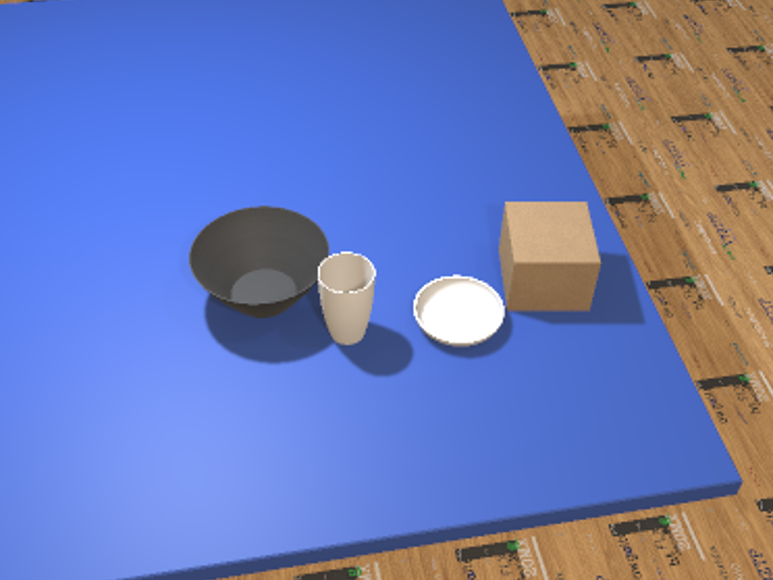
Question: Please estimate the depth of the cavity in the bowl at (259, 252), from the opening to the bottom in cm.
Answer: 6.8 cm

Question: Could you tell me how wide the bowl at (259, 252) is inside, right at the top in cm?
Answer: 16.2 cm

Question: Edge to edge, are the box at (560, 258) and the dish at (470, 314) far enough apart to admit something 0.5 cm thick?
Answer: yes

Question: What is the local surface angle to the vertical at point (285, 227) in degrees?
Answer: 30°

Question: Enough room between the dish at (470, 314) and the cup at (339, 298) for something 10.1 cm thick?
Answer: no

